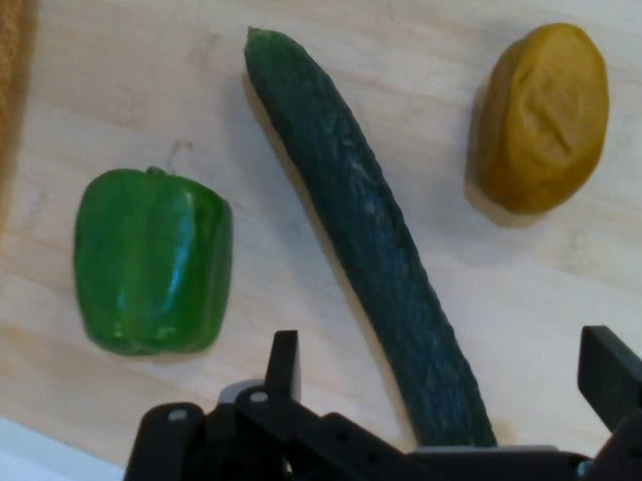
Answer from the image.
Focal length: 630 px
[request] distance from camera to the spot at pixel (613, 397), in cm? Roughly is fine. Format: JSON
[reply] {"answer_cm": 15}
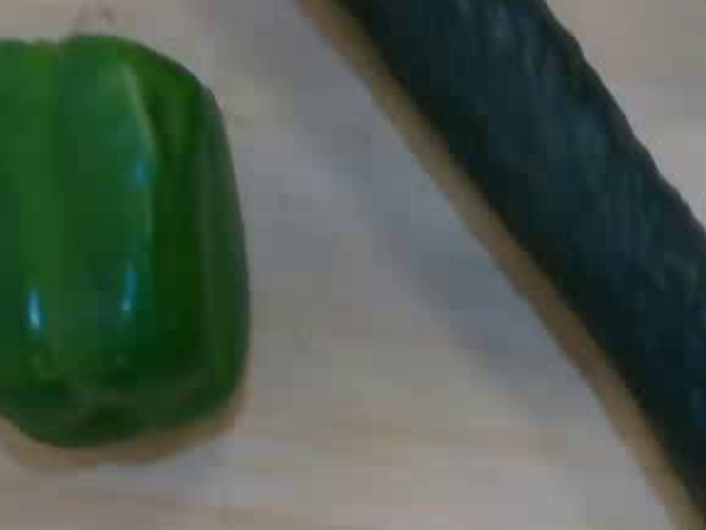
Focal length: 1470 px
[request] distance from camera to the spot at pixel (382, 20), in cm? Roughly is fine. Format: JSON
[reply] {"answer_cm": 36}
